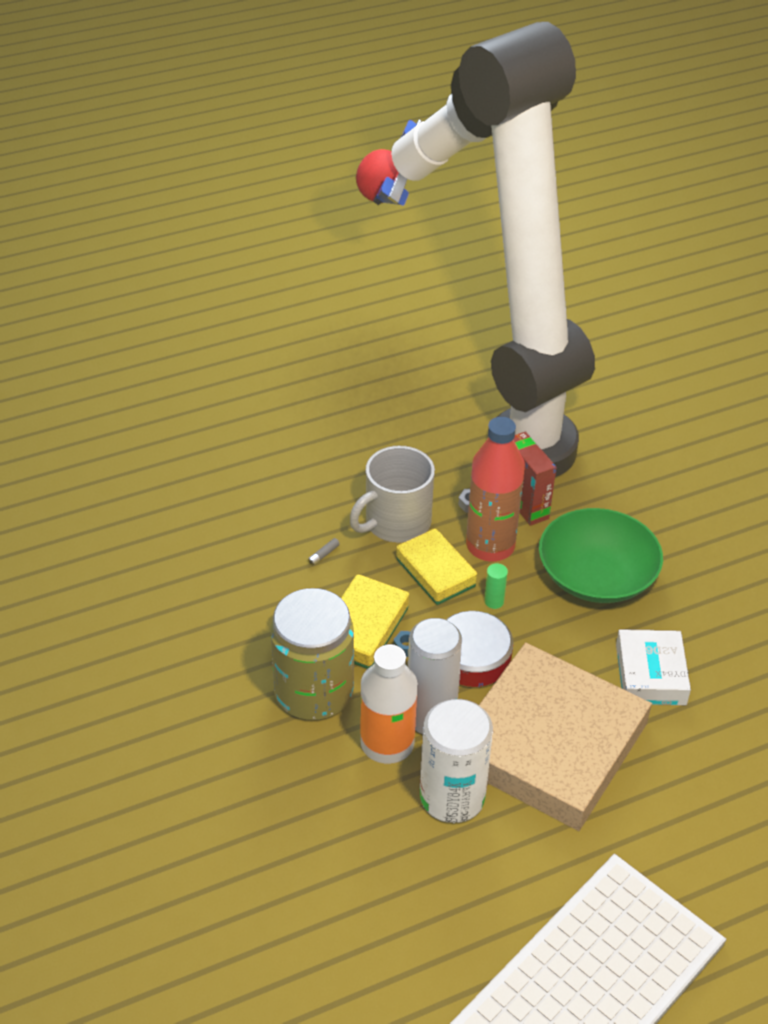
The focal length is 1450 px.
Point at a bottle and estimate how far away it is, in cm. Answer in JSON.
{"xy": [388, 707], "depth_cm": 143.2}
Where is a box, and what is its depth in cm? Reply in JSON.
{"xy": [559, 734], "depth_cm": 148.3}
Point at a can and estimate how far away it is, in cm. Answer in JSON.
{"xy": [455, 760], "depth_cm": 137.0}
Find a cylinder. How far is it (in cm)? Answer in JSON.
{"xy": [495, 586], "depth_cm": 162.3}
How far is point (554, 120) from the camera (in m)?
2.407
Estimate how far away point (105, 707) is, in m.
1.543
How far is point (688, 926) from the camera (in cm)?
135.4
